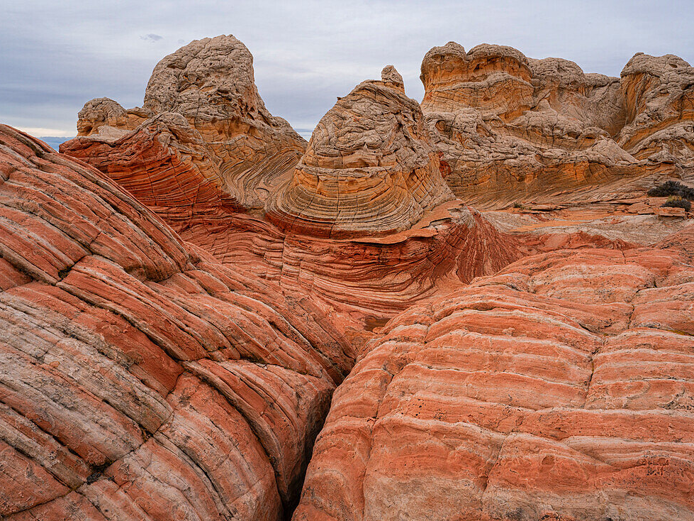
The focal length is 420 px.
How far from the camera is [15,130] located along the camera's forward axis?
616 cm

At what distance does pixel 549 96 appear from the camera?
108 feet

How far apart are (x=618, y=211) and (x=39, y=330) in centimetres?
2081

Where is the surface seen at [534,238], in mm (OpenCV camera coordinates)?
(6637, -767, 14775)

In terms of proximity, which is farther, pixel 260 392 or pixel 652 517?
pixel 260 392

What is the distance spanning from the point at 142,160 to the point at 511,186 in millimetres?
22145

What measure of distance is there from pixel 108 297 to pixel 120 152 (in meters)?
8.78

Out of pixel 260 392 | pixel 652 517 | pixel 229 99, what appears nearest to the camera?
pixel 652 517

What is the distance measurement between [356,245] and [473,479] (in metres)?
8.58

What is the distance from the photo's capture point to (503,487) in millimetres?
3918

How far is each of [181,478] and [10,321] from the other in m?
2.32

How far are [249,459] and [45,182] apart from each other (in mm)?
4438

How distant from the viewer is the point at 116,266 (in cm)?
538

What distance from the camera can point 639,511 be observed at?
3411mm

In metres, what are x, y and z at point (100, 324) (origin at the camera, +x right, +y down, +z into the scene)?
(-2.75, 0.71, 4.63)

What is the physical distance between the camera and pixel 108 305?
4837 millimetres

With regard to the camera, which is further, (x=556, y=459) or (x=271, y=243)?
(x=271, y=243)

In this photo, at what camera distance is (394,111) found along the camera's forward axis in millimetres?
14301

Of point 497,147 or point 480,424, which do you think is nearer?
point 480,424

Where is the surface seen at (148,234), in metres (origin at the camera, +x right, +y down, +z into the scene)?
(-3.08, -0.40, 6.44)

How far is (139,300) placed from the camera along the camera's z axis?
5150 mm

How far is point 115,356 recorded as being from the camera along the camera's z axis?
4572mm

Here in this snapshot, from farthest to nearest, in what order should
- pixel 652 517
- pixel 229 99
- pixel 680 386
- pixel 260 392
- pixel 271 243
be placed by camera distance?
pixel 229 99 > pixel 271 243 > pixel 260 392 > pixel 680 386 > pixel 652 517
